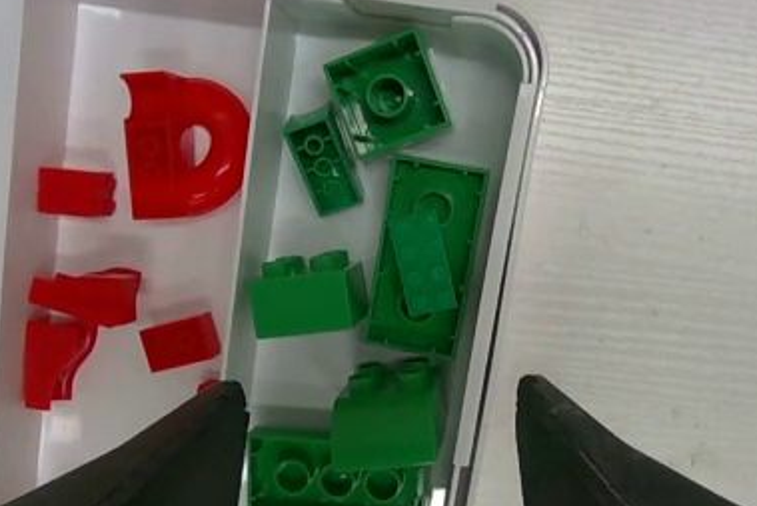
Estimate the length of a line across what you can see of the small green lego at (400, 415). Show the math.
Real span: about 3.4 cm
Edge pixels: (332, 415), (444, 415)
Span in the image = 444 - 332 = 112 px
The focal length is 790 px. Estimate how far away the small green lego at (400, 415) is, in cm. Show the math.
Depth = focal length * real span / span in the image = 790 * 3.4 / 112 = 24.0 cm
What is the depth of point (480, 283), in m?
0.261
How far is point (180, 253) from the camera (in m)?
0.283
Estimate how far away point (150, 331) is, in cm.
27.7
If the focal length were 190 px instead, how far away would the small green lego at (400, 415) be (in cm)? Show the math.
Depth = focal length * real span / span in the image = 190 * 3.4 / 112 = 5.8 cm
